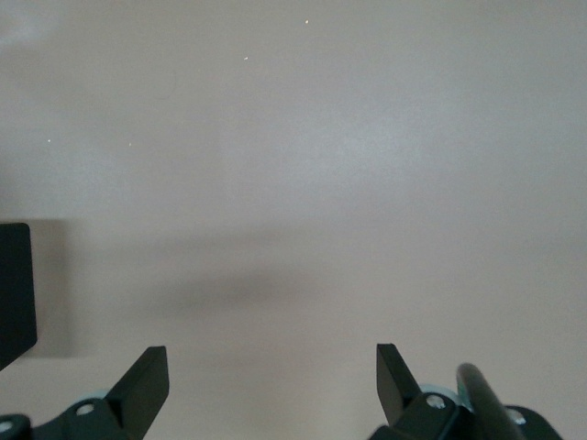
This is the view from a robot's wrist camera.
- 3D distance between pixel (519,110) and pixel (514,20): 141 millimeters
- pixel (514,20) camera depth: 562 millimeters
- pixel (287,412) observed depth: 644 millimeters
- pixel (173,224) z-depth: 610 millimeters
